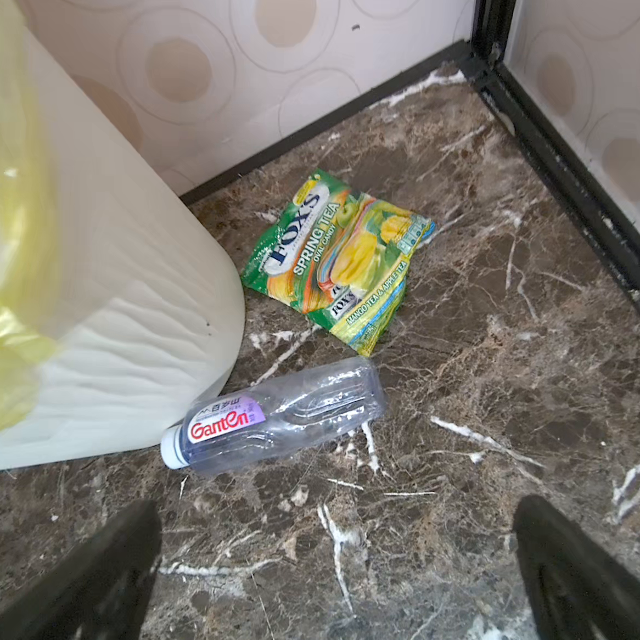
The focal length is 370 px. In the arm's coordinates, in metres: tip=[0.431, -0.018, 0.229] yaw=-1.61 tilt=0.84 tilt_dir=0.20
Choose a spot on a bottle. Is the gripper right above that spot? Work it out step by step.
Bottle: pixel (299, 410)
Where the gripper would land: (401, 468)
Error right in the picture ≈ -0.067 m
Error up in the picture ≈ 0.039 m
Picture right, in the arm's axes = (cos(yaw), sin(yaw)) = (cos(-1.61), sin(-1.61)) = (-0.039, -0.999)
Picture up, in the arm's axes = (-sin(yaw), cos(yaw)) = (0.999, -0.039)
Move = error right × picture right + error up × picture up = -0.067 × (-0.039, -0.999) + 0.039 × (0.999, -0.039) = (0.042, 0.065) m
New position = tip + move = (0.431, -0.018) + (0.042, 0.065) = (0.473, 0.047) m
Length of the move = √(0.042² + 0.065²) = 0.077 m
Lined up (within 0.02 m)? 0.077 ≥ 0.02, so no
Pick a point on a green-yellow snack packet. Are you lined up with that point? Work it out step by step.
Green-yellow snack packet: pixel (328, 263)
Where the gripper would land: (401, 468)
Error right in the picture ≈ -0.051 m
Error up in the picture ≈ 0.160 m
Picture right, in the arm's axes = (cos(yaw), sin(yaw)) = (cos(-1.61), sin(-1.61)) = (-0.039, -0.999)
Picture up, in the arm's axes = (-sin(yaw), cos(yaw)) = (0.999, -0.039)
Move = error right × picture right + error up × picture up = -0.051 × (-0.039, -0.999) + 0.160 × (0.999, -0.039) = (0.162, 0.045) m
New position = tip + move = (0.431, -0.018) + (0.162, 0.045) = (0.593, 0.027) m
Length of the move = √(0.162² + 0.045²) = 0.168 m
Lined up (within 0.02 m)? 0.168 ≥ 0.02, so no
